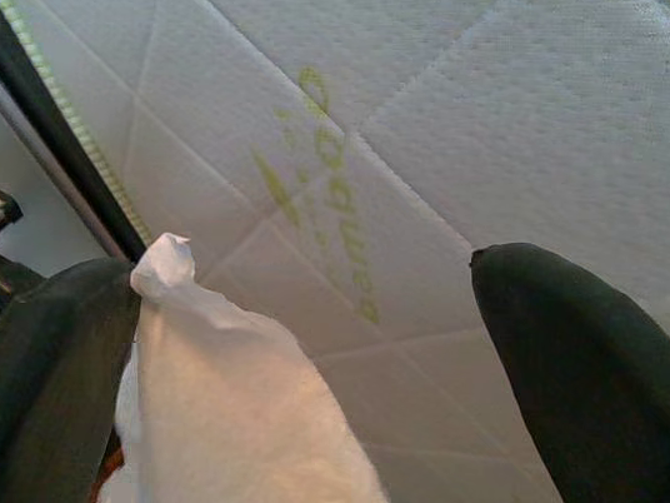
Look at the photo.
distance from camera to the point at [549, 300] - 8 cm
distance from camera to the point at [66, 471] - 7 cm
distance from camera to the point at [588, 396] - 7 cm
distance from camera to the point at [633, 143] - 14 cm
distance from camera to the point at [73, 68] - 29 cm
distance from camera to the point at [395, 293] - 25 cm
